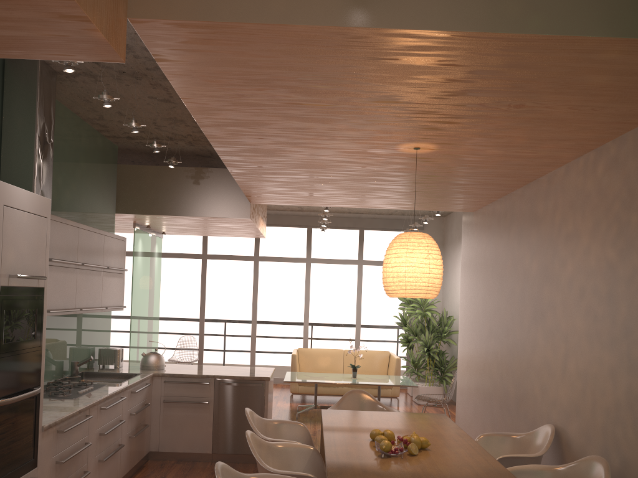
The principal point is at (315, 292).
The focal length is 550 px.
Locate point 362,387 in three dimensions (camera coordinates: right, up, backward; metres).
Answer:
(0.77, -1.54, -8.92)

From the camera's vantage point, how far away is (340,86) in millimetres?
2718

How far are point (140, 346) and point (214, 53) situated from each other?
19.2 feet

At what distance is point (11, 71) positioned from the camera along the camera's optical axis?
13.0 feet

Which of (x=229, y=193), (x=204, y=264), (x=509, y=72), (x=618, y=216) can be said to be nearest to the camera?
(x=509, y=72)

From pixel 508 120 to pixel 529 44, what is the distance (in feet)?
3.14

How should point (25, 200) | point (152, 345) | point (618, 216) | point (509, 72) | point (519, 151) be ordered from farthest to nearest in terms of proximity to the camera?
point (152, 345) → point (519, 151) → point (618, 216) → point (25, 200) → point (509, 72)

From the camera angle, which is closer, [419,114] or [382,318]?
[419,114]

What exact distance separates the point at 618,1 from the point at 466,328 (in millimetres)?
4684

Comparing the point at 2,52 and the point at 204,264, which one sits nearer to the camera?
the point at 2,52

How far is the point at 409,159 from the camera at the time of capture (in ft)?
13.4

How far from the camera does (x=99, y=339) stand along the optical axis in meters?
6.04

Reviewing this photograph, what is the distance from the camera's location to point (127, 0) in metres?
2.11

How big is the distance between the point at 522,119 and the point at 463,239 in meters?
3.71

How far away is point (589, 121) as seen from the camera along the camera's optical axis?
3.09 metres

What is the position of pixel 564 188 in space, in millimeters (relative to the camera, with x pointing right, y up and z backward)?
(1846, 765, -4062)

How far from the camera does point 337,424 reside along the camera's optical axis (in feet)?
13.3

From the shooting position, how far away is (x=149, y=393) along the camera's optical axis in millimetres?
5570

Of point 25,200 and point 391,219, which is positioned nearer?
point 25,200

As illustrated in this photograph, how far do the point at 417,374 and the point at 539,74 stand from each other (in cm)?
790

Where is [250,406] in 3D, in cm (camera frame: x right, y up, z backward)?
(-67, -117, -564)

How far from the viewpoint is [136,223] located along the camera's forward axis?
7.20m

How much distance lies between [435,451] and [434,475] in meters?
0.48
